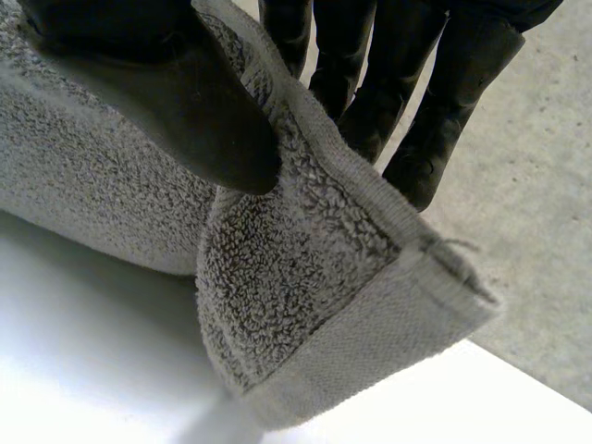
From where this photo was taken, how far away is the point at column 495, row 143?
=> 56.4 centimeters
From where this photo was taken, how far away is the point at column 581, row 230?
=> 53.3 centimeters
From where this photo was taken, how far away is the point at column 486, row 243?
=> 58.5 centimeters
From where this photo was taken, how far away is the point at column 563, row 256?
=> 54.5 centimeters
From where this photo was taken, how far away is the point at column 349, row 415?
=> 33.0 centimeters
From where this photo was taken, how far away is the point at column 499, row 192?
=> 56.9 centimeters
